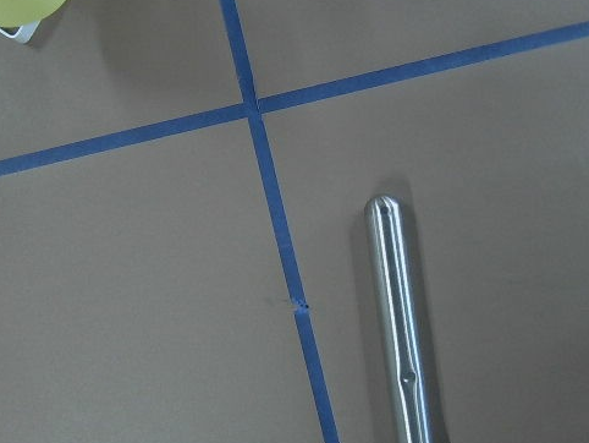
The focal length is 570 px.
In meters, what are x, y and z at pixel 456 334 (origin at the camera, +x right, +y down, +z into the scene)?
(0.110, 0.077, 0.382)

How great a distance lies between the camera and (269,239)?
1.252ft

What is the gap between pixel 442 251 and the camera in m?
0.380

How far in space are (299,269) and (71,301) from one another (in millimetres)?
156

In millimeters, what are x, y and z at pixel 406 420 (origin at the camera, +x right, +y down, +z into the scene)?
(74, 132, 373)

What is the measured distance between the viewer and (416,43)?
0.373 meters

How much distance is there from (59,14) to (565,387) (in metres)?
0.420

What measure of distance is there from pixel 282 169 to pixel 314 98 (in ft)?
0.167

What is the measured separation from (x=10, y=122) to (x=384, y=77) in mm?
248

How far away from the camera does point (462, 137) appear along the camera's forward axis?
14.79 inches

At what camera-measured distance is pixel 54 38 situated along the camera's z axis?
37.7 centimetres

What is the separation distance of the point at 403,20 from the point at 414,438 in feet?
0.901

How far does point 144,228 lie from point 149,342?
0.254 feet

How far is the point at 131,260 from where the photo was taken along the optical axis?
384 mm

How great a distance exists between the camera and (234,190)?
38.0cm

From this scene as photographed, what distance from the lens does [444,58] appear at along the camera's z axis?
0.373m

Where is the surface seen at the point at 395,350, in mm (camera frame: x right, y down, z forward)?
(67, 85, 373)

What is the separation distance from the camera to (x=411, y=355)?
1.222 ft
